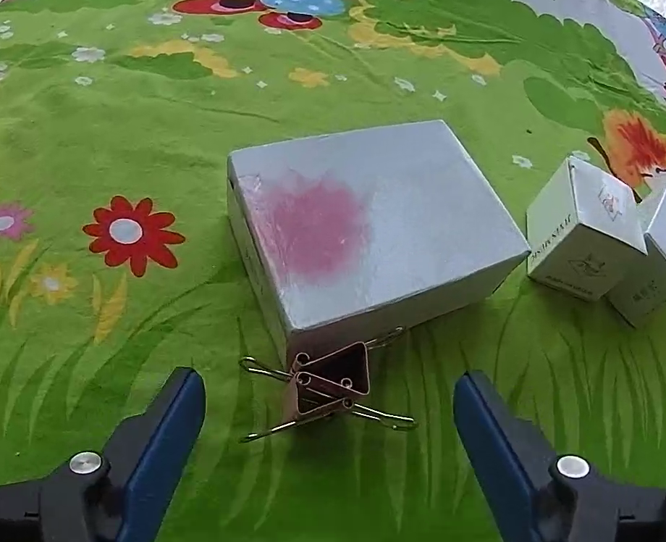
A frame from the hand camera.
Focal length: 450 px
<question>Which is closer to where the photo was taken from, the surface at (316, 509) or the surface at (120, 443)? Return JSON.</question>
<answer>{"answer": "surface at (120, 443)"}</answer>
<question>Can you tell how far the surface at (397, 254) is from the camera in cm? Return JSON.</question>
<answer>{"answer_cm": 13.2}</answer>
<question>Depth to the surface at (512, 209), please. (in cm) Return JSON.</question>
<answer>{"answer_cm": 20.1}</answer>
<question>Can you tell me which is farther away, the surface at (255, 261) or the surface at (515, 436)? Return JSON.</question>
<answer>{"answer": "surface at (255, 261)"}</answer>
<question>I need the actual distance from the surface at (316, 509) to the surface at (120, 443), not the on-screen one. (in cm) Return JSON.</question>
<answer>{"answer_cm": 7.4}</answer>
<question>Could you estimate how far the surface at (467, 111) is from the camera in cm? Return JSON.</question>
<answer>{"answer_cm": 23.1}</answer>
<question>Using depth, how far is the surface at (255, 261) from the surface at (467, 111) in cm? Return JSON.</question>
<answer>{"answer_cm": 16.4}</answer>
